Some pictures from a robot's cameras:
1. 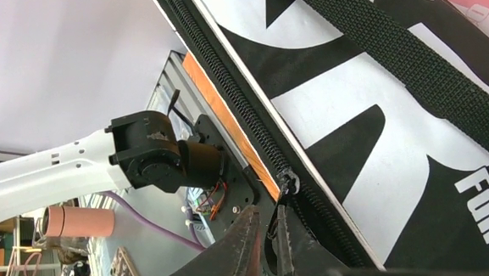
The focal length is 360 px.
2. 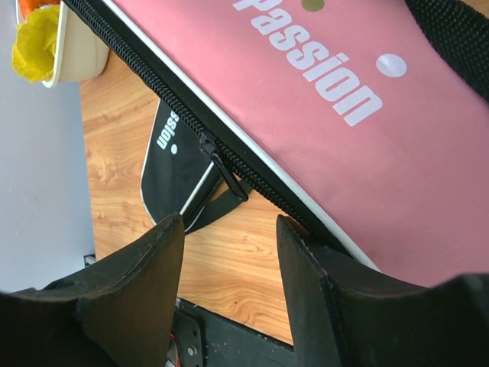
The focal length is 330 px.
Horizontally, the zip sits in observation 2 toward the left.
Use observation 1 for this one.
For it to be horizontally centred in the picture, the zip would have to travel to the left.
